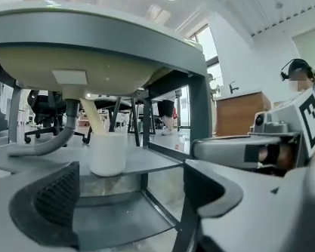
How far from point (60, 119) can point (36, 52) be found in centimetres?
122.9

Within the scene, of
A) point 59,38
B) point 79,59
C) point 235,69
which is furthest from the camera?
point 235,69

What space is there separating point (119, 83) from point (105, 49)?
145mm

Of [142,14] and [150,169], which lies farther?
[142,14]

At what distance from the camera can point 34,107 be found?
62.7 centimetres

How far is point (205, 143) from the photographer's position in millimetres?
138

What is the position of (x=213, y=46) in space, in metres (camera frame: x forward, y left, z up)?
(3.769, -2.356, 3.008)

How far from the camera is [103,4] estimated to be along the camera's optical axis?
3.09m

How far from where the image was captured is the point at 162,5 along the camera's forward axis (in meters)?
3.40

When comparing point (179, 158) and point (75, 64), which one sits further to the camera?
point (179, 158)

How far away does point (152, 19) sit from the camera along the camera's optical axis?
396.3 centimetres

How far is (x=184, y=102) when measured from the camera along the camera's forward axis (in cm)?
548.3

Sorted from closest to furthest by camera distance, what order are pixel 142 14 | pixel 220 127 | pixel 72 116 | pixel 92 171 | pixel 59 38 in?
pixel 59 38, pixel 92 171, pixel 72 116, pixel 220 127, pixel 142 14

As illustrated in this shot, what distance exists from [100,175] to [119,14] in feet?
1.16

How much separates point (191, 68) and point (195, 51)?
0.07m

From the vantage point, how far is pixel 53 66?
166 millimetres

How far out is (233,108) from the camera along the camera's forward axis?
2.765 ft

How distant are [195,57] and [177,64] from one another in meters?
0.09

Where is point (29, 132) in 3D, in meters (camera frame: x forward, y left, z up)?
(0.692, 1.200, -0.120)

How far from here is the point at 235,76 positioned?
311.6 centimetres

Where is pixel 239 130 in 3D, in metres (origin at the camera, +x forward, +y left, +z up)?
(0.831, -0.630, -0.048)

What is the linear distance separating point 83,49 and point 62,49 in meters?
0.06

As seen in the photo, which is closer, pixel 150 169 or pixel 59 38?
pixel 59 38
